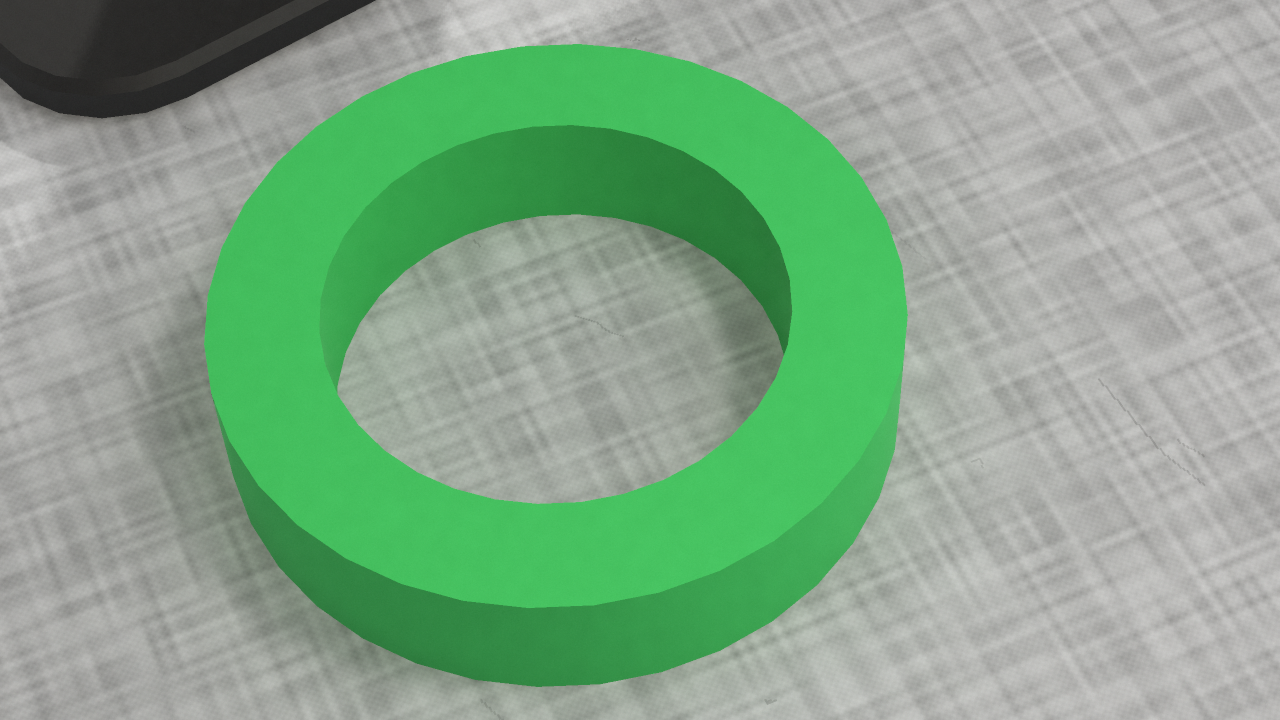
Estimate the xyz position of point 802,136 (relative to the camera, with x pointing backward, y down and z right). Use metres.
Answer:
(-0.460, -0.037, 0.027)

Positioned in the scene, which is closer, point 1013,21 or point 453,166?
point 453,166

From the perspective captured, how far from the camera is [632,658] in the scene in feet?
1.39

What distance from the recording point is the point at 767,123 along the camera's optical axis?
0.46 metres

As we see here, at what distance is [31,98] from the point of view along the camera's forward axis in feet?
1.63

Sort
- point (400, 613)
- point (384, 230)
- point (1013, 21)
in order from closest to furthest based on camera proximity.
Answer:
1. point (400, 613)
2. point (384, 230)
3. point (1013, 21)

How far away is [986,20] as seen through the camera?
0.51 m

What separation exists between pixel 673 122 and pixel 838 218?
0.113ft

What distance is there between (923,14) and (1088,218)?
0.06 meters

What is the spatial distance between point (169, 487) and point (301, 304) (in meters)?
0.04

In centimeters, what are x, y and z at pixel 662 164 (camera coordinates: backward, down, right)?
(-46.4, -3.3, 0.4)

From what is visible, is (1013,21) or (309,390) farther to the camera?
(1013,21)

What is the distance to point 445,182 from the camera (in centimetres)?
46.6

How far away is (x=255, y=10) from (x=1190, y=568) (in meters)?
0.20

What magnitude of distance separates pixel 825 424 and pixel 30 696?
0.13 meters

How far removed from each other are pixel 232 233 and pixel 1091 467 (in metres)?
0.15

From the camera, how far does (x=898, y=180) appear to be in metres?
0.48

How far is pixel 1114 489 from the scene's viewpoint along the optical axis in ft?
1.46

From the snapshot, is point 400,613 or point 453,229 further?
point 453,229

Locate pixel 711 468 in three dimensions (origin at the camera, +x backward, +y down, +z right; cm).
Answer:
(-42.1, 1.7, 1.1)

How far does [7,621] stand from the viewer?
43.6 cm

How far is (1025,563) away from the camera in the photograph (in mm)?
438

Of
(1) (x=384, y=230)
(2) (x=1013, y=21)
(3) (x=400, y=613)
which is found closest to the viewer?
(3) (x=400, y=613)
